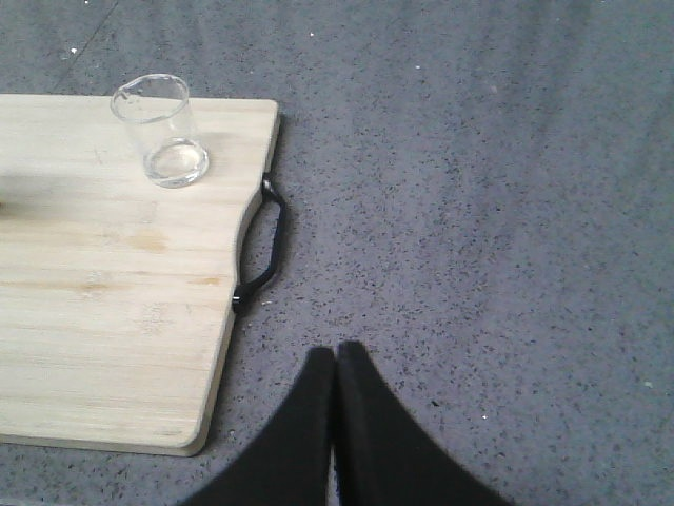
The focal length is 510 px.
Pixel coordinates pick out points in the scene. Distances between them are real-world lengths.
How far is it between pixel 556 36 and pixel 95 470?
1.693 ft

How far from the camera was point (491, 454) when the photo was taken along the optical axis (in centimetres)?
25.6

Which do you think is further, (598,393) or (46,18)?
(46,18)

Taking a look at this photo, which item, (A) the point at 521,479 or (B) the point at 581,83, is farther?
(B) the point at 581,83

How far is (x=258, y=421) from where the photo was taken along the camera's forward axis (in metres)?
0.27

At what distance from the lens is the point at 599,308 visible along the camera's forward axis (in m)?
0.31

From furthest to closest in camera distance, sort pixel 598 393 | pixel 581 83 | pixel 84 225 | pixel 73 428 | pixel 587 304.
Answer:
pixel 581 83, pixel 84 225, pixel 587 304, pixel 598 393, pixel 73 428

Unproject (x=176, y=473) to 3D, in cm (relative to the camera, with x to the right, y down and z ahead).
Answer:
(-7.9, 11.1, 24.9)

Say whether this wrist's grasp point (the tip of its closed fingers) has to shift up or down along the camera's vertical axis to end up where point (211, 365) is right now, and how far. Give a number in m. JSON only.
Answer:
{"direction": "down", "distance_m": 0.032}

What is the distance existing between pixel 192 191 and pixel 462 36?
1.035ft

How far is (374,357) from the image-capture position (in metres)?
0.29

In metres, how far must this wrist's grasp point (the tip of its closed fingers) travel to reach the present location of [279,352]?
0.18

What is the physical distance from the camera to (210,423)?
261 millimetres

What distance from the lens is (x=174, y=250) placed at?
12.70 inches

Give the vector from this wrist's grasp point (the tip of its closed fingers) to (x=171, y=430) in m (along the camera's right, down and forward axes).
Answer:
(-0.081, 0.057, 0.127)

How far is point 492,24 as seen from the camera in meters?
0.52

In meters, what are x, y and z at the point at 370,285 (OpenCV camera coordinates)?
(0.018, 0.027, 0.322)

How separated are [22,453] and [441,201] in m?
0.29

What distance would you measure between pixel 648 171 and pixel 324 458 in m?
0.39

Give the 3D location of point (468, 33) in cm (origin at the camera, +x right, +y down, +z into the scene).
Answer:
(12.5, -20.6, 51.2)

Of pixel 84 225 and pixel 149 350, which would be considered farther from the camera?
pixel 84 225

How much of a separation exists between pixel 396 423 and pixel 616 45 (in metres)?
0.52

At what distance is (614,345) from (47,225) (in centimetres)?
35.6

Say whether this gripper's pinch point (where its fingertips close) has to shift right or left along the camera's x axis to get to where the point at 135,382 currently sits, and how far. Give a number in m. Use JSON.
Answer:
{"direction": "left", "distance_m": 0.105}

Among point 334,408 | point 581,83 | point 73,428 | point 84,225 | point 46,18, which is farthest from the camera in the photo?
point 46,18

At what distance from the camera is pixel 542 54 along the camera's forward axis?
1.587 ft

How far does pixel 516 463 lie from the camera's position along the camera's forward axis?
25.3 centimetres
